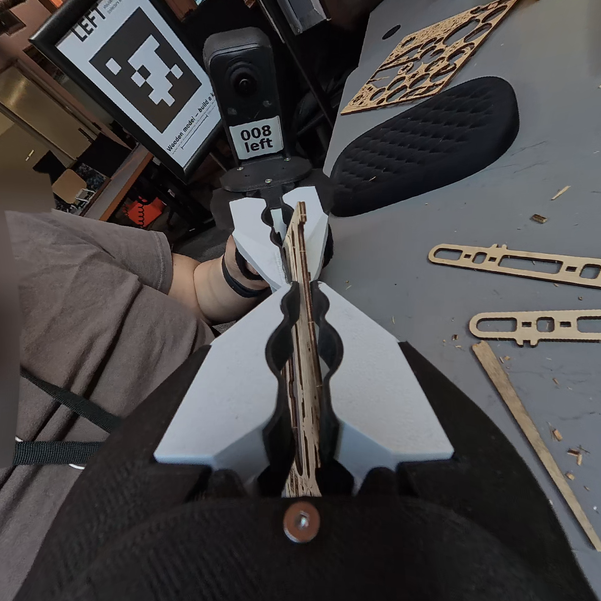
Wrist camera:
Q1. Which is at a greater distance from the camera, the spot at [436, 98] or the spot at [435, 335]?
A1. spot at [436, 98]

Q2. Give me the direct distance from the spot at [436, 98] to the spot at [331, 189]. I need it in m.
A2. 0.192

Q3. What's the distance between the spot at [394, 456] and the spot at [558, 346] in m?
A3. 0.146

Q4. In this picture, how far from the camera is the spot at [201, 395] in m?
A4. 0.077

Q5. If I'm looking through this camera, how far away is the spot at [394, 456] in m?
A5. 0.062

Q6. how far away is the spot at [331, 189] from the camera in this shot
I need it in m.
A6. 0.222

Q7. I'm trying to figure out if the spot at [558, 346] or the spot at [74, 122] is closer to the camera. Which?
A7. spot at [558, 346]

